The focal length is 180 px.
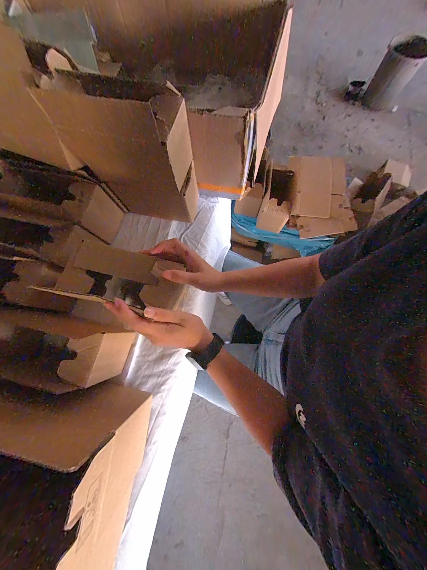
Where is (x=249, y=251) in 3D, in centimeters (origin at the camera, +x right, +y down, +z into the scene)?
(21.6, -20.1, 111.2)

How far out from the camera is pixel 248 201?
70.0cm

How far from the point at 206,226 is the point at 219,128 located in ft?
0.71

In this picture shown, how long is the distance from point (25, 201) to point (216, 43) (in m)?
0.60

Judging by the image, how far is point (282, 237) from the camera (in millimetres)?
802

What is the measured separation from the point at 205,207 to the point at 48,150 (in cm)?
33.5

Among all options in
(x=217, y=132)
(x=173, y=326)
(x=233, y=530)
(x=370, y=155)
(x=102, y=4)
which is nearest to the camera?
(x=173, y=326)

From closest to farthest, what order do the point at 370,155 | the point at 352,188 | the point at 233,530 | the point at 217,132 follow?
the point at 217,132 → the point at 352,188 → the point at 233,530 → the point at 370,155

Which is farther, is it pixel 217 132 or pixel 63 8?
pixel 63 8

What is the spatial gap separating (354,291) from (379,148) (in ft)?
5.76

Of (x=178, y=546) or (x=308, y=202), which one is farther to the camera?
(x=178, y=546)

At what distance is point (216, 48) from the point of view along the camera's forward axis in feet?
1.58

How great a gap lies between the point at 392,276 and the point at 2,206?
2.318ft

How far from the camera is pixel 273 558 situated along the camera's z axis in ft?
2.84

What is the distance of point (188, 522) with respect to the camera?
0.89m

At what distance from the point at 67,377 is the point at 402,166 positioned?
195.1cm

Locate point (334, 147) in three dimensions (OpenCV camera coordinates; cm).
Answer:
(88.9, -100.8, 135.1)

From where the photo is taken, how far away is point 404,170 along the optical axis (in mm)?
1185

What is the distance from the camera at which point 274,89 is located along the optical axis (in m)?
0.52

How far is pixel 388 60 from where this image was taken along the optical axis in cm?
130.8

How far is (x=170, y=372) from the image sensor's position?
427 millimetres

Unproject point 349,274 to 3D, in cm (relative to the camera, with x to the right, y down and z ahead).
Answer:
(23.2, -1.8, 31.3)
